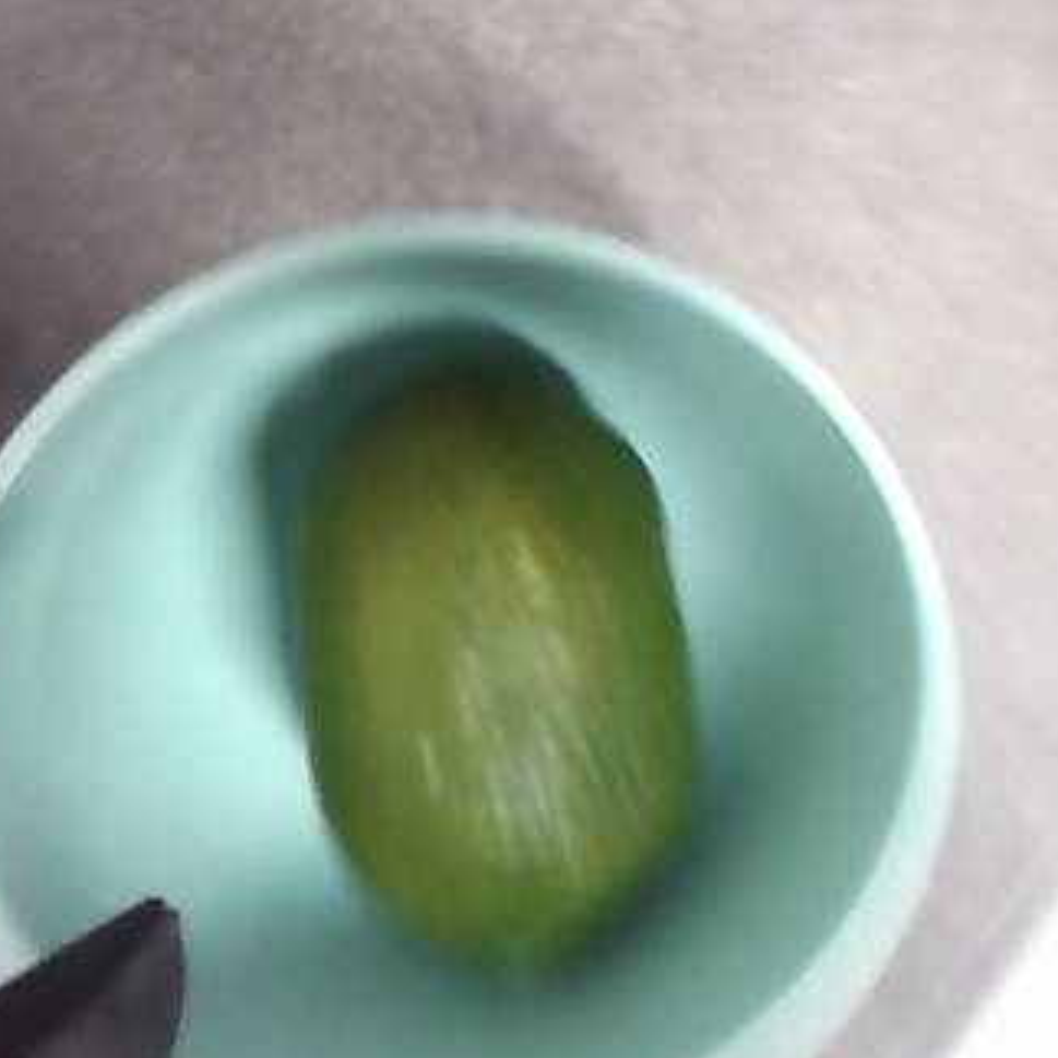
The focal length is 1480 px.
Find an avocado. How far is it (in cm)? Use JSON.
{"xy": [496, 653], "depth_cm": 18.0}
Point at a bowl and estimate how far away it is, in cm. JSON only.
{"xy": [103, 696], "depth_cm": 20.1}
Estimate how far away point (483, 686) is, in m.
0.18
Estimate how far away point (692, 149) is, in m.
0.22
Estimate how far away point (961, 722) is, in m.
0.25
